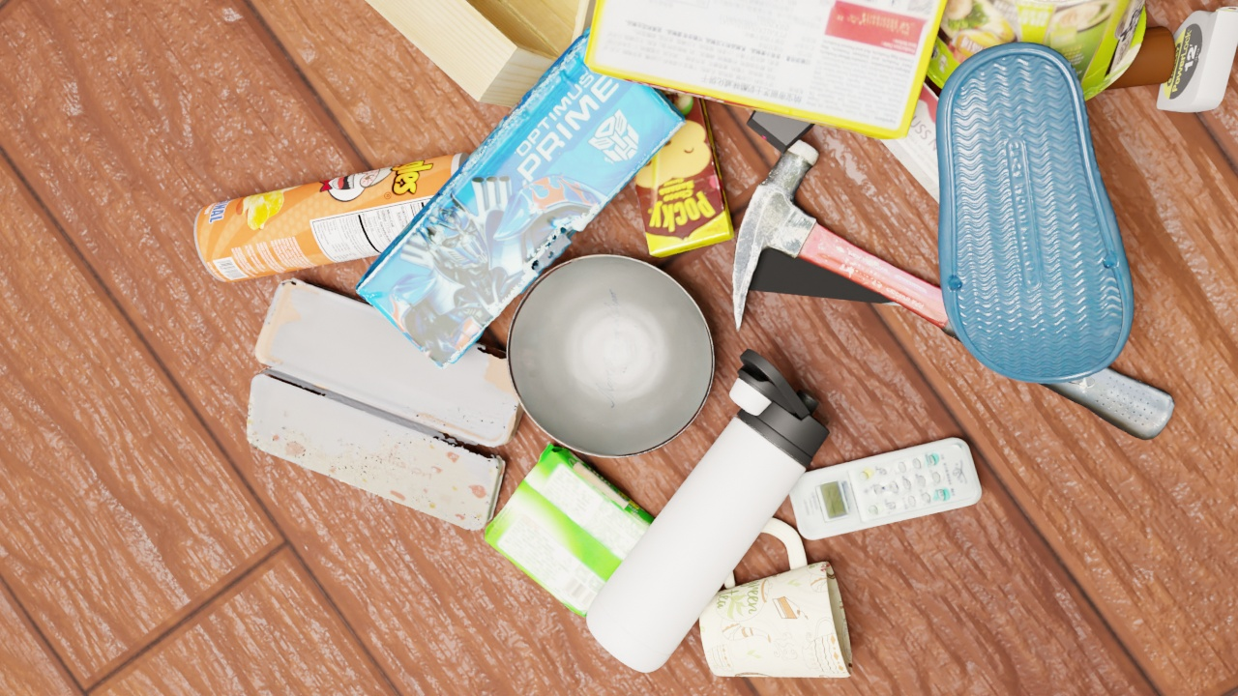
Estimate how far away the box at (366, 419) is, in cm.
70.3
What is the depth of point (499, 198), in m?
0.572
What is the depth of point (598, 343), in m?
0.632
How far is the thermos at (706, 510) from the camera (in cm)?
63.7
